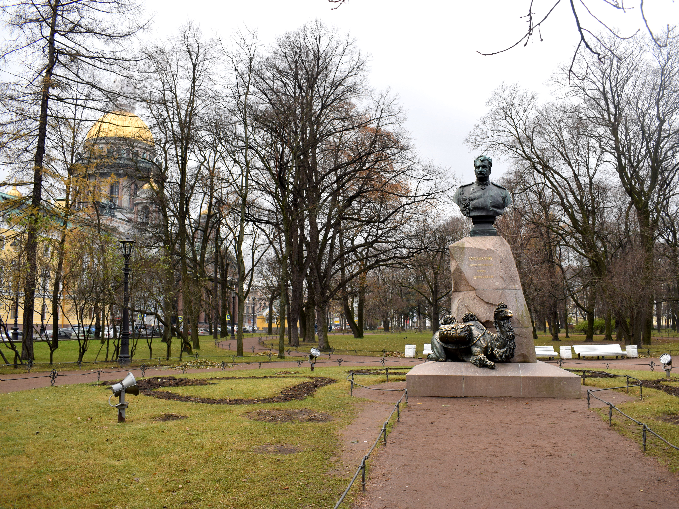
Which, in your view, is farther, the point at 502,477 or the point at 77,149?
the point at 77,149

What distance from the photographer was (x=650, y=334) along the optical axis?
37.1 metres

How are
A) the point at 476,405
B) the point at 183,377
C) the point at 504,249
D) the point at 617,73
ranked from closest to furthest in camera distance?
the point at 476,405 < the point at 504,249 < the point at 183,377 < the point at 617,73

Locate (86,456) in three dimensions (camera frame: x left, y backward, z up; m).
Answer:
(3.49, -7.06, -2.78)

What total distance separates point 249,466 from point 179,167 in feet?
78.3

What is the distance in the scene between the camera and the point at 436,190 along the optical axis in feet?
91.3

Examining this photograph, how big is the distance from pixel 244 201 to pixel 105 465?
19.8 m

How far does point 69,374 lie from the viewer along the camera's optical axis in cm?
1667

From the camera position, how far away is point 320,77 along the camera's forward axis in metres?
29.3

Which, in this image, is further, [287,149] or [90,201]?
[287,149]

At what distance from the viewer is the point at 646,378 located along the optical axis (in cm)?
1507

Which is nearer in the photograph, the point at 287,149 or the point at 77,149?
the point at 77,149

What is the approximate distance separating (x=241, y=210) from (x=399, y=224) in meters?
9.09

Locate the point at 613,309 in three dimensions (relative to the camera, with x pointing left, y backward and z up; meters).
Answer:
(-16.95, -30.68, -3.43)

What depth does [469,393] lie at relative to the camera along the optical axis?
457 inches

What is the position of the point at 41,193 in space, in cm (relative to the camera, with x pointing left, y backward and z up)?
(1193, -2058, 245)

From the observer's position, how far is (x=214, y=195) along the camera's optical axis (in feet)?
103

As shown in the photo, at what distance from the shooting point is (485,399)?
37.2 feet

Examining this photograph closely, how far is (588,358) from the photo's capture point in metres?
25.3

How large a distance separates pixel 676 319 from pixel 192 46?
65902 millimetres

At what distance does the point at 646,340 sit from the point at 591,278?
578 centimetres

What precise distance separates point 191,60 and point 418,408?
24048mm

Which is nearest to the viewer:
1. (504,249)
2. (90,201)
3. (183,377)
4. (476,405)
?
(476,405)
